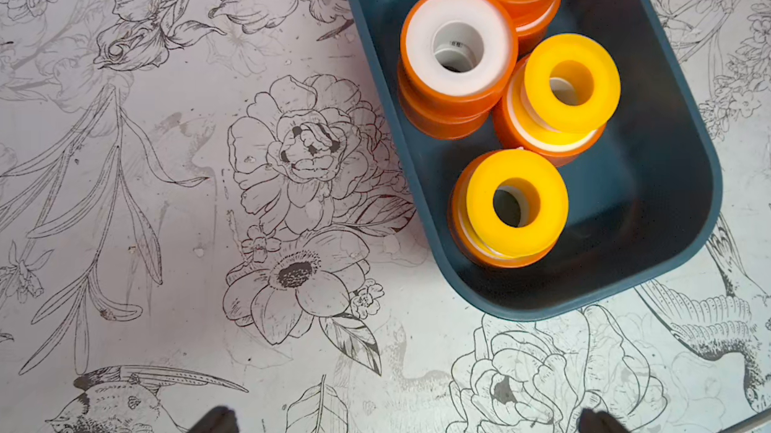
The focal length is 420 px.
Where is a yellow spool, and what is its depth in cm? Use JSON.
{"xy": [570, 69], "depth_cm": 25.9}
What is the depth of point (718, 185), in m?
0.228
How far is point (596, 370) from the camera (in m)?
0.273
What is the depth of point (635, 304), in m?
0.280
